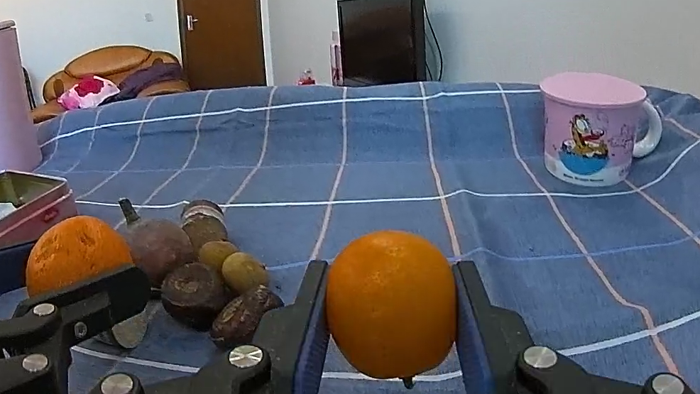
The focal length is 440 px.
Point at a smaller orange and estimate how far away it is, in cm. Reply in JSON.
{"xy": [392, 294], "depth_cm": 9.8}
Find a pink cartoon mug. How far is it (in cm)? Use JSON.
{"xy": [593, 115], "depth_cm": 33.5}
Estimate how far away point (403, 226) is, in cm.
30.2
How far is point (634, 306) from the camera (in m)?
0.191
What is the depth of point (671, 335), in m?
0.164
